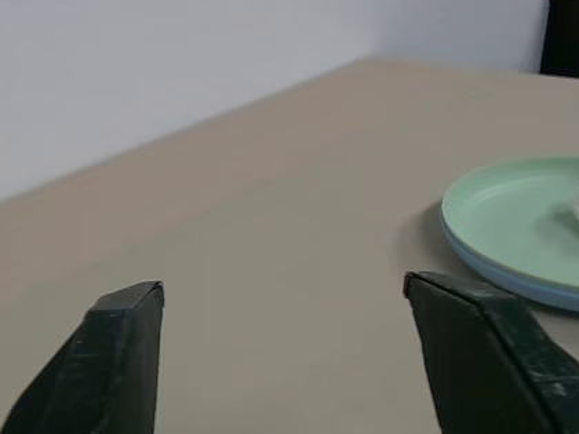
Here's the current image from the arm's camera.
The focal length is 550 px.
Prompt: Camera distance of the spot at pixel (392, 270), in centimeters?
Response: ~39.1 centimeters

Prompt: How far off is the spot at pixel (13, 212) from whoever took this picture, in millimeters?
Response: ~502 millimeters

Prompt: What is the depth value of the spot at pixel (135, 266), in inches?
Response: ~16.2 inches

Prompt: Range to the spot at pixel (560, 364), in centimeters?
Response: ~7.0 centimeters

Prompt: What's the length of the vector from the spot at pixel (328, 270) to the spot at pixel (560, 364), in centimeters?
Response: ~32.5 centimeters

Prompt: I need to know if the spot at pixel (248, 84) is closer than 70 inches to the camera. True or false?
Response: true

